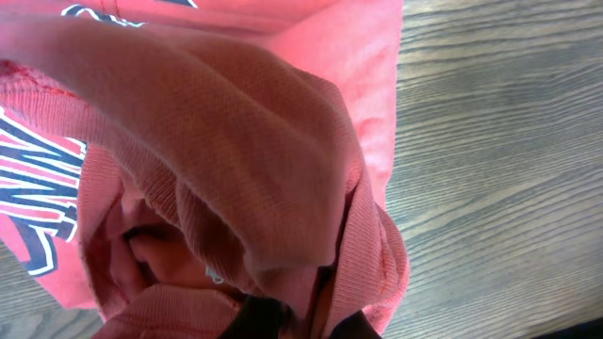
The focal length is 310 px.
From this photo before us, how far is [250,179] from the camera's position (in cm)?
7.7

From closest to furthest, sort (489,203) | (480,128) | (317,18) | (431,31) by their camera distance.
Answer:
1. (317,18)
2. (431,31)
3. (480,128)
4. (489,203)

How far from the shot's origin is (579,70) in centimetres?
23.9

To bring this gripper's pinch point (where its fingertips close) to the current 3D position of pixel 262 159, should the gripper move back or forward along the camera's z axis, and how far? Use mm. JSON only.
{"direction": "back", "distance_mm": 17}

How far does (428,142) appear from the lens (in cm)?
23.9

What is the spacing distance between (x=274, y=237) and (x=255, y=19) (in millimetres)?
151

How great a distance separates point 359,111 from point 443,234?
0.15 meters

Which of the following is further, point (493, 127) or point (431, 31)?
point (493, 127)

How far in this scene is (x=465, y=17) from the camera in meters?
0.21

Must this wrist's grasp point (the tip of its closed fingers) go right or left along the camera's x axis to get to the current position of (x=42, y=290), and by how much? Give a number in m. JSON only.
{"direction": "left", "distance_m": 0.195}

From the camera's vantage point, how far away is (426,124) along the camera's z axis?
0.768ft

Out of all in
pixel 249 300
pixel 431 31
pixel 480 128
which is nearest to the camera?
pixel 249 300

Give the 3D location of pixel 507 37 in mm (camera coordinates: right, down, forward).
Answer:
(149, -97, 220)

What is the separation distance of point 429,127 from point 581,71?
0.433 ft

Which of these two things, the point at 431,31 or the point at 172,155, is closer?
the point at 172,155

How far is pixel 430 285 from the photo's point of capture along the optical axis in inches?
11.52

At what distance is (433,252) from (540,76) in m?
0.17

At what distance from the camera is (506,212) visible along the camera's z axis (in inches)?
10.90

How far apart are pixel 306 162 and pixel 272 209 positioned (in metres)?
0.02

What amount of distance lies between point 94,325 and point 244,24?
261mm

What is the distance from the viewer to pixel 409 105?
226 mm

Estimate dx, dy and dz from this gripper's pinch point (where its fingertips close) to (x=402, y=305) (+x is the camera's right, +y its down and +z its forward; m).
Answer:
(0.098, 0.098, 0.200)

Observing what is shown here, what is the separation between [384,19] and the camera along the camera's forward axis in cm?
17.7

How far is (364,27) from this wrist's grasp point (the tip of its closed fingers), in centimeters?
14.5

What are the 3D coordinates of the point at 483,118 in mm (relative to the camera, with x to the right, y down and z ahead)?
(143, -41, 240)

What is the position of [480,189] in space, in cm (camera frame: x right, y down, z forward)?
(15.4, 1.7, 26.3)

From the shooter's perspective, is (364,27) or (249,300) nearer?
(249,300)
